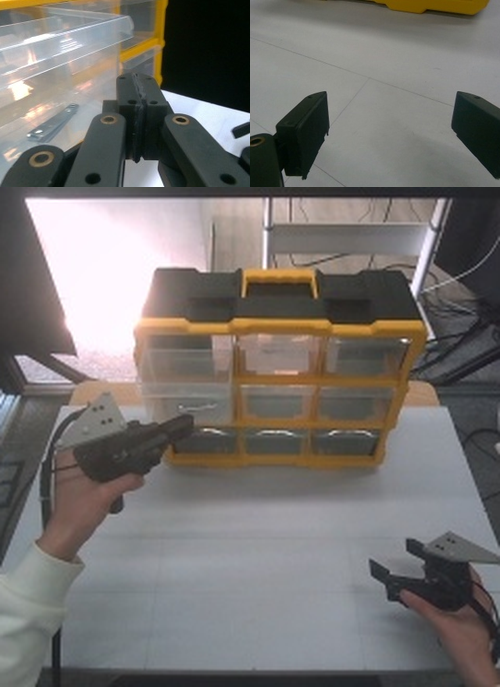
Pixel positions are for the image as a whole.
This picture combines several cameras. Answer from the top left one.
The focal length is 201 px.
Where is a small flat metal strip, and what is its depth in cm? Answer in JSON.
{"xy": [53, 127], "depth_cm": 24.4}
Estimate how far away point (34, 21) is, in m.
0.18
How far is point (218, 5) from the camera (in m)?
0.97
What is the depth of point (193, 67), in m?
1.16
